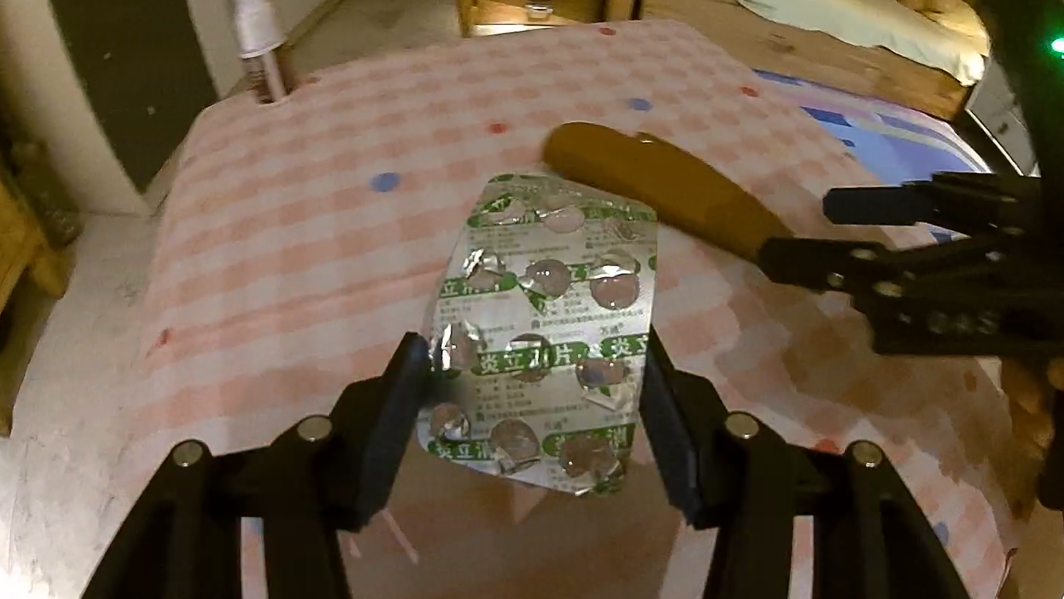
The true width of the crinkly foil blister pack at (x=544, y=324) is 5.9 centimetres.
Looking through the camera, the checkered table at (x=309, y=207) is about 20.4 centimetres away.
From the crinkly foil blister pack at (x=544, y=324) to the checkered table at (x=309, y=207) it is 14.9 centimetres.
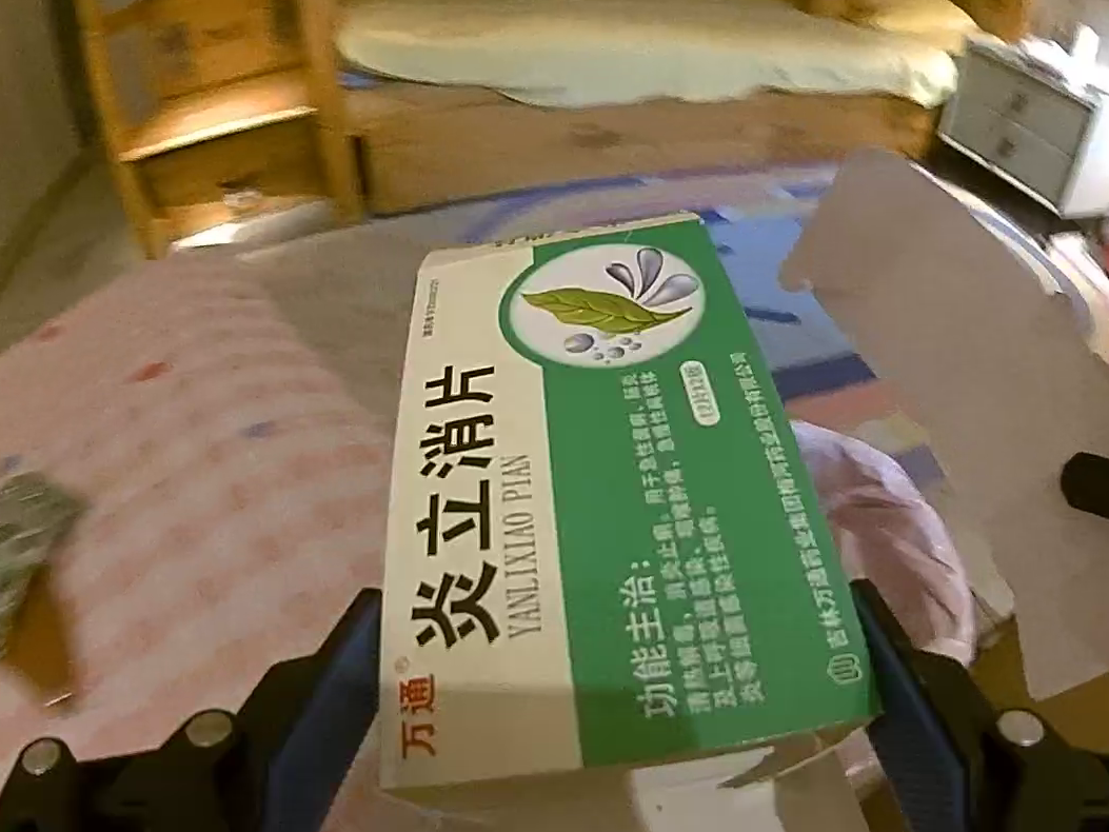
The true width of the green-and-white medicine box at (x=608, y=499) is 7.3 centimetres.
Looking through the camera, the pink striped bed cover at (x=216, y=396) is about 25.9 centimetres away.
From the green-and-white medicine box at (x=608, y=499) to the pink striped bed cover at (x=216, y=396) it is 23.9 centimetres.
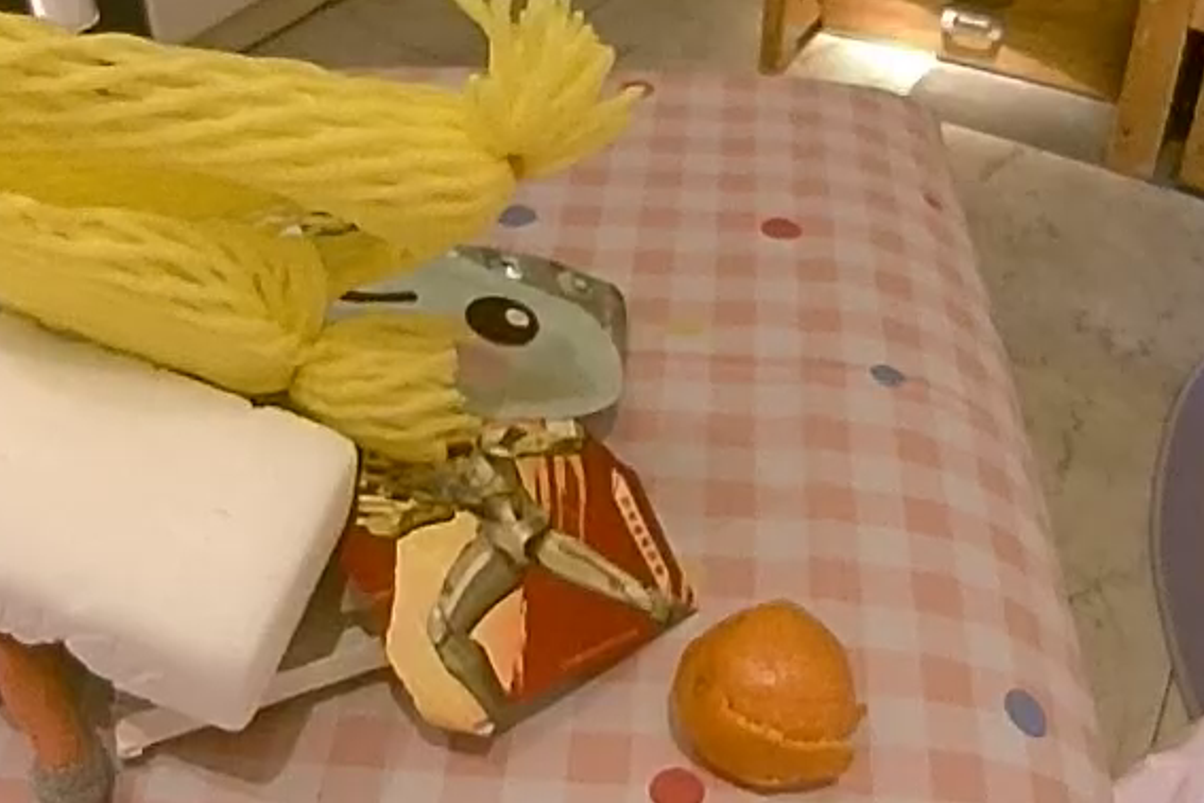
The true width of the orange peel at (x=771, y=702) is 4.3 centimetres.
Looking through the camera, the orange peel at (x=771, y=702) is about 28.6 centimetres away.
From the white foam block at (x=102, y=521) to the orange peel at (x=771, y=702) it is 15.0 centimetres.
